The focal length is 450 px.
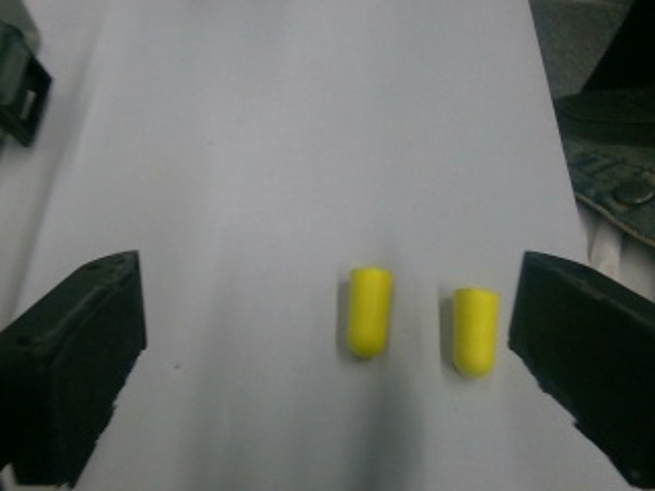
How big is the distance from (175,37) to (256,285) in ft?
0.347

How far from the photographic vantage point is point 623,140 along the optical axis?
1.207 feet

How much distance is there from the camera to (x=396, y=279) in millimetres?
146

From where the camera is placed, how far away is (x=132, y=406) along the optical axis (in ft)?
0.392

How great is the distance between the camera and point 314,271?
14.3 centimetres

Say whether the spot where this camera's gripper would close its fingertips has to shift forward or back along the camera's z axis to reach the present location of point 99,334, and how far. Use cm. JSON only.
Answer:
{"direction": "back", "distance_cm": 4.4}

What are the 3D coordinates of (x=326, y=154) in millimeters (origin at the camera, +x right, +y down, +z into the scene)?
(-1, -33, 160)

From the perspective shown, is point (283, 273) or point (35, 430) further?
point (283, 273)

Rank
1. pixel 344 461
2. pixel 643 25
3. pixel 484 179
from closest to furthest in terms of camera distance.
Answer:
pixel 344 461 < pixel 484 179 < pixel 643 25

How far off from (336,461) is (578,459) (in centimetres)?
7.1

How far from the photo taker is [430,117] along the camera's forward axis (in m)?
0.173

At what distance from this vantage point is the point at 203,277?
13.6cm

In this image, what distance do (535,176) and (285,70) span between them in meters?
0.102

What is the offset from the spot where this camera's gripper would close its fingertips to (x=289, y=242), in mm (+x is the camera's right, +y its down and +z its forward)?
(-12, -9, 31)

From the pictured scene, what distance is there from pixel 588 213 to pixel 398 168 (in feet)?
0.588

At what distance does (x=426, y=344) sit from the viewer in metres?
0.140

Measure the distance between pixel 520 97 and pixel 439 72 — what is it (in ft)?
0.111

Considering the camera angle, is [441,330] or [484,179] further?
[484,179]

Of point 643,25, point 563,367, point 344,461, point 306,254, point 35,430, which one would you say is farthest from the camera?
point 643,25

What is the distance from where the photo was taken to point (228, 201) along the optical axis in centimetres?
14.7

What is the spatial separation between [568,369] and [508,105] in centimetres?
12.7

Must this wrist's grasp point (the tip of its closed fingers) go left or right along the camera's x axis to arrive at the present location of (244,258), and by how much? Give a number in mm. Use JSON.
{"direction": "left", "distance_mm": 26}

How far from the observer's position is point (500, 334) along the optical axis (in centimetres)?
14.5

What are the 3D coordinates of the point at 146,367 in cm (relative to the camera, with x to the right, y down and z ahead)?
(-5.2, 3.5, 12.4)

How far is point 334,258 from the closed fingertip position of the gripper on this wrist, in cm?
3.2

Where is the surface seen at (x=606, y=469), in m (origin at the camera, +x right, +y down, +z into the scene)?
(0.080, 0.065, 0.135)
